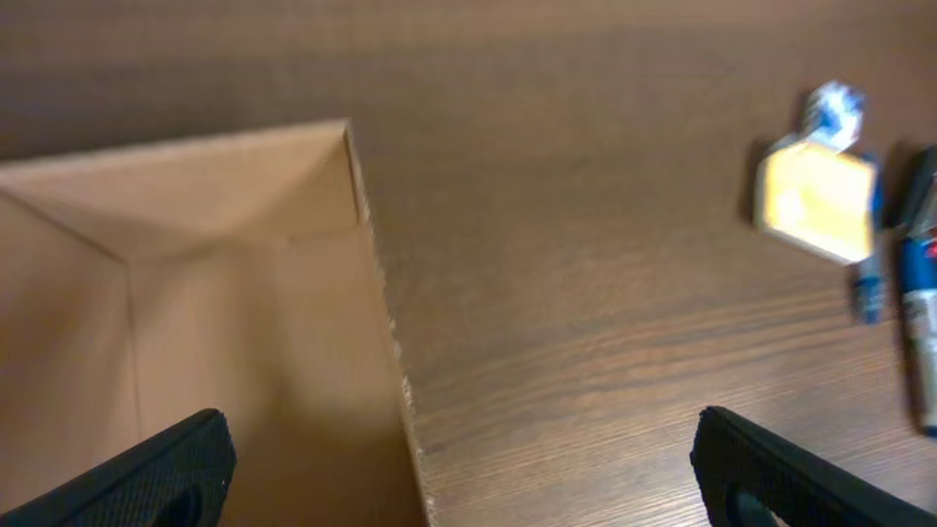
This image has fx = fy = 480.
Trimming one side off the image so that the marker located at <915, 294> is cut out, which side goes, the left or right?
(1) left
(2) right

(2) right

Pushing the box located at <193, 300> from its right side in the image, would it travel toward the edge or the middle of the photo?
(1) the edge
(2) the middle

(1) the edge

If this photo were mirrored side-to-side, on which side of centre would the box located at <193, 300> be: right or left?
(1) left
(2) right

(2) right

